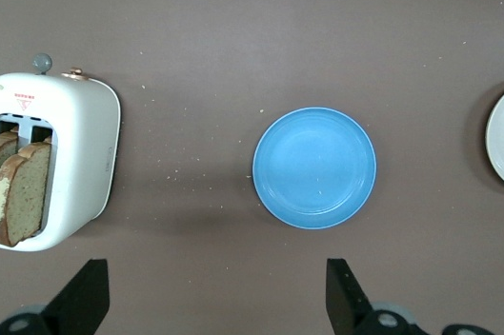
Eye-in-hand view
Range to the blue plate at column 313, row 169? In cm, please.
~60.9 cm
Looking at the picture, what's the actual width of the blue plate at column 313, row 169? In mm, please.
~199 mm
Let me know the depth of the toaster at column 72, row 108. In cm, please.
~44.5 cm
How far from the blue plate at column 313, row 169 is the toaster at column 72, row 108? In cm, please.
~37.4 cm
